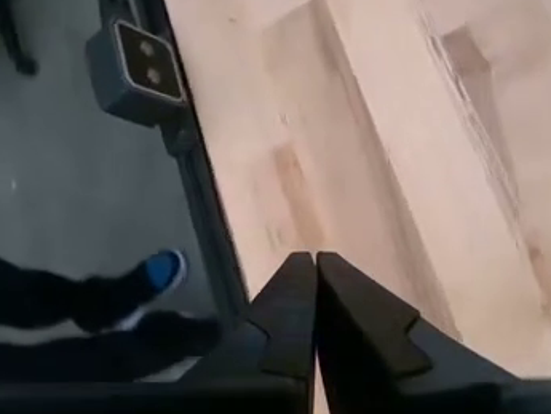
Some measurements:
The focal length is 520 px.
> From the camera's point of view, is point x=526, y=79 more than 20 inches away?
No.
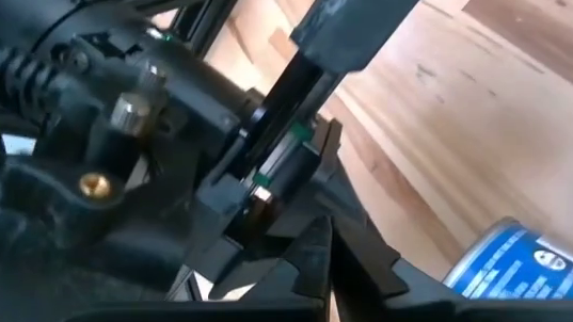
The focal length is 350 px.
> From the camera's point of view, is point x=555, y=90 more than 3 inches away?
Yes.
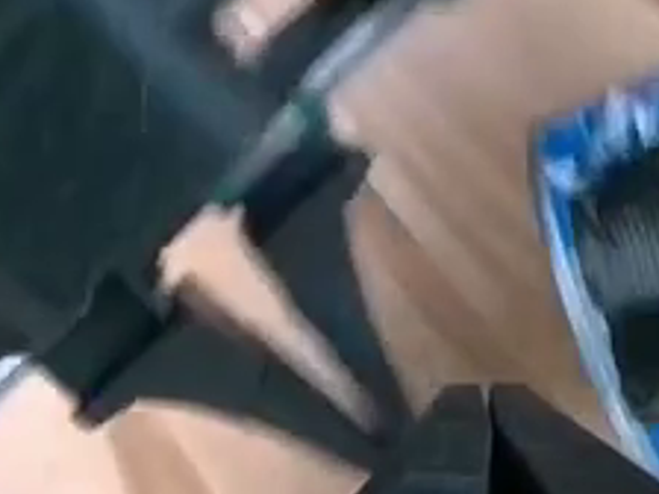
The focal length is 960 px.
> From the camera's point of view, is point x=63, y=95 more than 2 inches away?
Yes.
